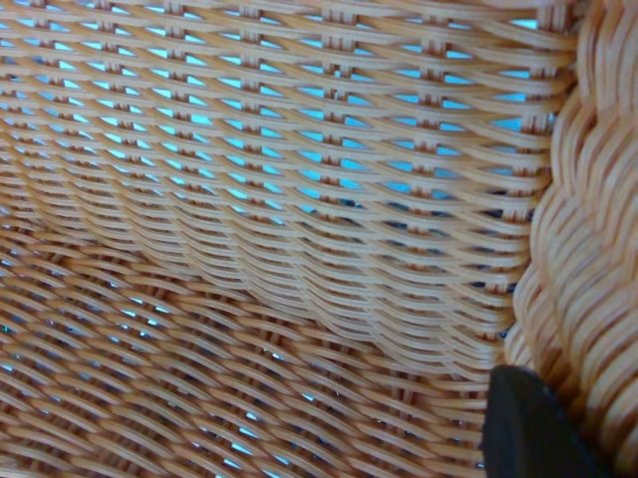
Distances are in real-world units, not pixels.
Operator: How long would a straight line from the spot at pixel (x=511, y=385) to the spot at pixel (x=535, y=393) be?
Robot: 0.5 centimeters
Operator: How far away does the spot at pixel (x=535, y=393) sit from the point where this was shot?
Robot: 10.8 centimeters
Operator: Estimate the real-world distance between the spot at pixel (x=580, y=456) and the spot at pixel (x=516, y=446).
Robot: 0.9 centimeters
Operator: What's the distance from my viewpoint to the spot at pixel (x=516, y=446)?
Robot: 9.4 centimeters
Operator: Tell me the distance from the viewpoint to the spot at pixel (x=551, y=410).
Robot: 10.3 centimeters
Operator: Out of the spot at pixel (x=580, y=456) and the spot at pixel (x=511, y=385), which is closer in?
Robot: The spot at pixel (x=580, y=456)
